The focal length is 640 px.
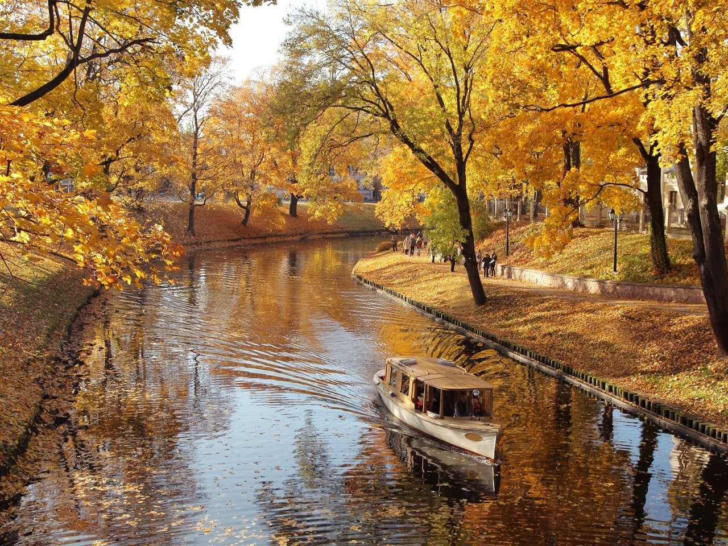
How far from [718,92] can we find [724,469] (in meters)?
8.19

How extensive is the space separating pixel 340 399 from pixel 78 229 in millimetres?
10704

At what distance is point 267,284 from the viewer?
123ft

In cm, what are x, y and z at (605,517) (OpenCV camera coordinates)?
(422, 427, 1114)

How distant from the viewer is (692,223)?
17672 millimetres

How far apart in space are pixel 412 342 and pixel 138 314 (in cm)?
1233

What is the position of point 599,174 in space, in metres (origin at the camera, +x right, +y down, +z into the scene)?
(9.29, -3.90, 25.17)

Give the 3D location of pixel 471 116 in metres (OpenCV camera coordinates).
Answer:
(4.53, -6.58, 26.78)

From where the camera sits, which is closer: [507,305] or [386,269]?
[507,305]

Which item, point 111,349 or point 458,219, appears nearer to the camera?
point 111,349

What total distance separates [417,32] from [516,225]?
24946 millimetres

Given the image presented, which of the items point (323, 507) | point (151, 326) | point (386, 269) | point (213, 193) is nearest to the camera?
point (323, 507)

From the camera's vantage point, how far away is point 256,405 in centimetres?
1689

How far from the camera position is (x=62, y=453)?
13.1 m

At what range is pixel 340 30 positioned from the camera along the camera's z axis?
2478 centimetres

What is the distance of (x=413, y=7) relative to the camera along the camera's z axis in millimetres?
25469

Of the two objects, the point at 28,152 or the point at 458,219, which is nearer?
the point at 28,152

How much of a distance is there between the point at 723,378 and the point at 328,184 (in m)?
55.0

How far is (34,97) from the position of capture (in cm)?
1188

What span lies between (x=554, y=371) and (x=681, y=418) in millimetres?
5251

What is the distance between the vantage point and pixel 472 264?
28703mm

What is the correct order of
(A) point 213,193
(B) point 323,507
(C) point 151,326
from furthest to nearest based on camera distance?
(A) point 213,193, (C) point 151,326, (B) point 323,507

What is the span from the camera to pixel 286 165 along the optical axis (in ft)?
216
